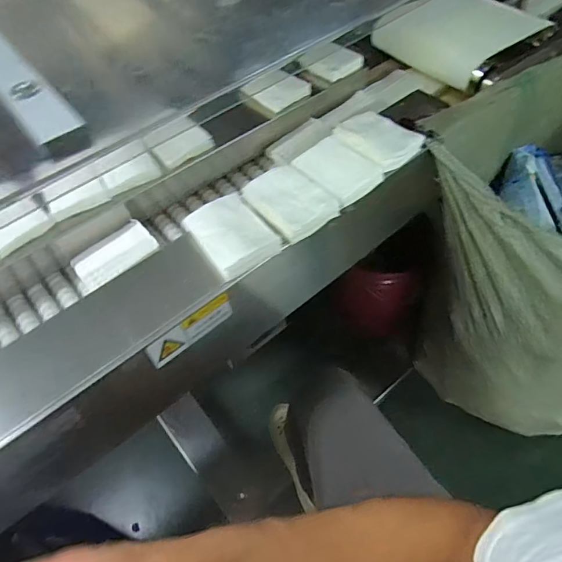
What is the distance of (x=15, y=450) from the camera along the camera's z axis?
88.7cm

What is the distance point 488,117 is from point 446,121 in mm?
112

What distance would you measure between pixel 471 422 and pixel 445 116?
979mm

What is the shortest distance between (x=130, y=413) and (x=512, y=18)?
45.06 inches

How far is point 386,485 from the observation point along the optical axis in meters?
0.604

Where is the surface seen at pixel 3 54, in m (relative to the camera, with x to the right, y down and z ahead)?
(-0.214, -0.175, 0.344)

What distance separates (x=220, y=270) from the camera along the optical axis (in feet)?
1.621

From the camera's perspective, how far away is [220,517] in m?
1.095

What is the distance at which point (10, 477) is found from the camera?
0.866m

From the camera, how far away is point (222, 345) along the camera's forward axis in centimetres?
121.2

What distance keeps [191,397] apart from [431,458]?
74.8cm

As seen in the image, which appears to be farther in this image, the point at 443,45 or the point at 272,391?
the point at 272,391

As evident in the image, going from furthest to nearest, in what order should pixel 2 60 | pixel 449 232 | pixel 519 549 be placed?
1. pixel 449 232
2. pixel 2 60
3. pixel 519 549

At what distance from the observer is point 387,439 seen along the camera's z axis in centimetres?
63.5

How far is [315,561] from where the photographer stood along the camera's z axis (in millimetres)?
357

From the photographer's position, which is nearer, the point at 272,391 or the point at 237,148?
the point at 237,148

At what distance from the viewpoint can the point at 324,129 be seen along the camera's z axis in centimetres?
68.0

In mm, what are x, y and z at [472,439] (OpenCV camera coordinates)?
(557, 461, 1297)

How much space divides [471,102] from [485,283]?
29.0cm

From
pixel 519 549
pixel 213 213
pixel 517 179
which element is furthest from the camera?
pixel 517 179

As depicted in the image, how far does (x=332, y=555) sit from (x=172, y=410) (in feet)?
2.863

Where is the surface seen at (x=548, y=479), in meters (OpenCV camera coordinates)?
(0.706, 0.524, 1.180)

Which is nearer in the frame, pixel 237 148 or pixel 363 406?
pixel 363 406
